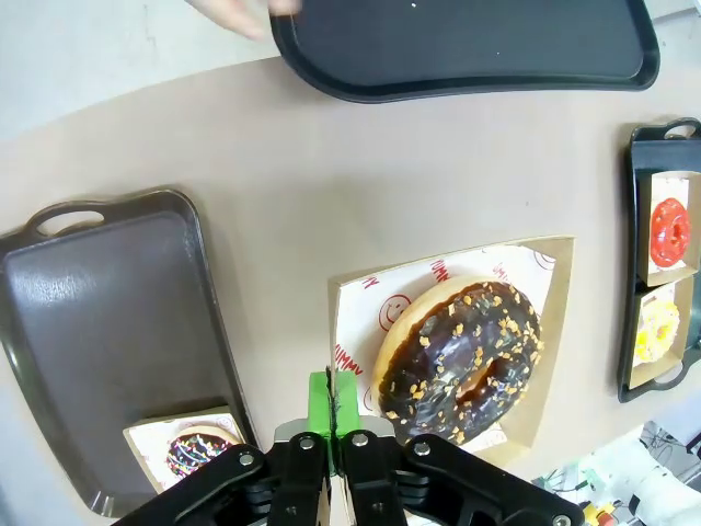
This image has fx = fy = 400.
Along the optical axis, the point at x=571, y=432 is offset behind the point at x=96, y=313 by 0.133 m.
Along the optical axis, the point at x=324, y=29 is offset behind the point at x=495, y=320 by 0.175 m.
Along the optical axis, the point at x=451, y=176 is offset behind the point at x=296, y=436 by 0.274 m.
